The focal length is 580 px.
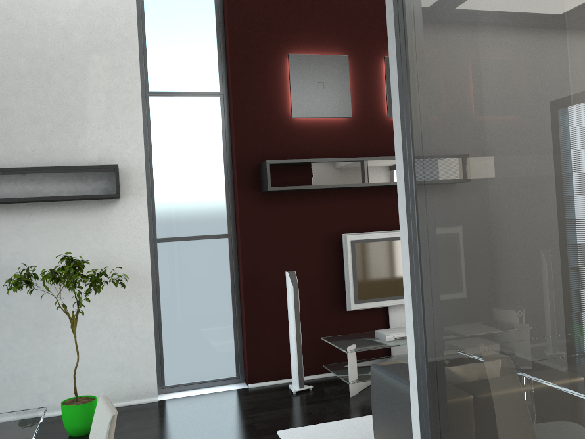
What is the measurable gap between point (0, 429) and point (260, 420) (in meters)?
2.46

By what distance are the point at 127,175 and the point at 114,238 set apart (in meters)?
0.62

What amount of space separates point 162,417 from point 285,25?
407 cm

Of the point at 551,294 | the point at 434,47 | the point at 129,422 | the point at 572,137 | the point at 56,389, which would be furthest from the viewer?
the point at 56,389

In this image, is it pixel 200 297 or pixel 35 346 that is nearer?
pixel 35 346

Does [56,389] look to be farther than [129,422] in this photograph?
Yes

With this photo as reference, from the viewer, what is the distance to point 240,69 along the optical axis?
6.01 metres

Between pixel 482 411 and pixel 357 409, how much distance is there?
3.82 metres

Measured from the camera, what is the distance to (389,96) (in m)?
6.41

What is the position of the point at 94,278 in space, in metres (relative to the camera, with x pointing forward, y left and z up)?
(4.91, 1.65, -0.49)

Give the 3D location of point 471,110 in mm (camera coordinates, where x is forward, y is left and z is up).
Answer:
(1408, -436, 265)

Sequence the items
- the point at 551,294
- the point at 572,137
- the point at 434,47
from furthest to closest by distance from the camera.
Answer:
the point at 434,47 > the point at 551,294 > the point at 572,137

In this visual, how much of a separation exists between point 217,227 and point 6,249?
199 cm

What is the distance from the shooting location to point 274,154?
240 inches

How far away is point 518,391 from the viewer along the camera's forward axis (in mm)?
1303

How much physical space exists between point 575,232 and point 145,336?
16.8ft

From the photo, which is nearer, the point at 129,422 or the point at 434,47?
the point at 434,47

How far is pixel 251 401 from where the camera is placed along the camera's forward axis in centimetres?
550

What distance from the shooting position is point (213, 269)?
611 centimetres

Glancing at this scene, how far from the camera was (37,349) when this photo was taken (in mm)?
5444

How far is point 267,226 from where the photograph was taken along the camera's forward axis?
6060 millimetres

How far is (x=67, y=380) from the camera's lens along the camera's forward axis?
5510 millimetres

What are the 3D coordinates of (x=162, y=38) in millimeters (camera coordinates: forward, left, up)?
(6008, 1340, 1871)
